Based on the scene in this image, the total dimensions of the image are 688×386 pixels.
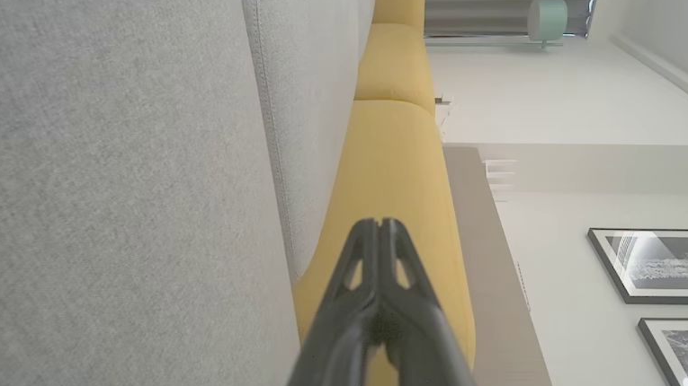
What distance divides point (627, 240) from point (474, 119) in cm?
90.8

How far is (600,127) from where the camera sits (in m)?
2.120

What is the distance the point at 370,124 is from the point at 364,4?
72.9 centimetres

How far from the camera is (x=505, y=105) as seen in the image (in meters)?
2.370

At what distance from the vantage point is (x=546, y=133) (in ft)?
6.808

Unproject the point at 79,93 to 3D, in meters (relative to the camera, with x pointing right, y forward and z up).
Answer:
(-0.105, 0.180, 0.040)

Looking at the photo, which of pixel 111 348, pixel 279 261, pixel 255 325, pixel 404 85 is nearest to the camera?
pixel 111 348

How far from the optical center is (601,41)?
3401mm

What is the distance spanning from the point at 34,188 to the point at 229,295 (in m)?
0.182

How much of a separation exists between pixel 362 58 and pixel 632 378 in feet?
5.387

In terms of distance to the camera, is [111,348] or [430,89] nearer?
[111,348]

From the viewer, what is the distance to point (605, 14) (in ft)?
11.099

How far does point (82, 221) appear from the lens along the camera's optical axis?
183 millimetres

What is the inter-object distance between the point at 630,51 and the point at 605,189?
66.86 inches

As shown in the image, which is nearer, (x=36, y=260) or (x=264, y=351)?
(x=36, y=260)

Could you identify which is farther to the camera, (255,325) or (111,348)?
(255,325)

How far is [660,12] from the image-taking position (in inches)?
114.71

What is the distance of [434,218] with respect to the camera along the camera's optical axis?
1.074 metres

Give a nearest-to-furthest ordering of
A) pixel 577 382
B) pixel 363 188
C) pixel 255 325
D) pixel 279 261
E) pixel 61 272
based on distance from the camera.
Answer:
pixel 61 272 < pixel 255 325 < pixel 279 261 < pixel 363 188 < pixel 577 382

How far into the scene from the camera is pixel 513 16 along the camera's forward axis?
3506mm

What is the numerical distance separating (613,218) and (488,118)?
76.9cm

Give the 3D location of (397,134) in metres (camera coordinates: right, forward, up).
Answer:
(0.181, 1.453, 0.196)

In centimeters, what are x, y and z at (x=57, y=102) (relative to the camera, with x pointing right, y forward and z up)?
(-10.7, 16.9, 3.4)
